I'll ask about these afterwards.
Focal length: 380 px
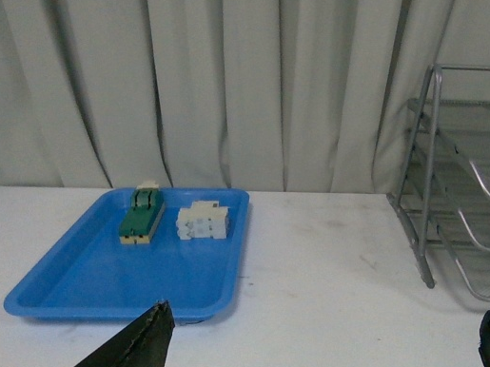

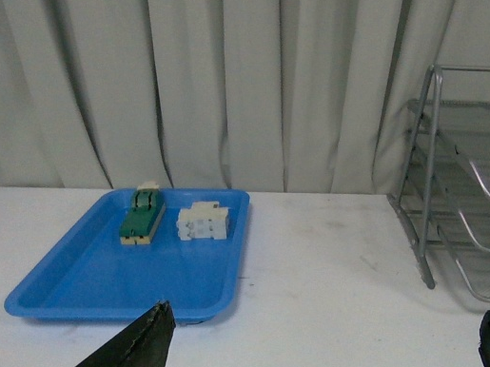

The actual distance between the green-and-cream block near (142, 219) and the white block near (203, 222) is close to 10.2 cm.
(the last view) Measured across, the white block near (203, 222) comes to 7.8 cm.
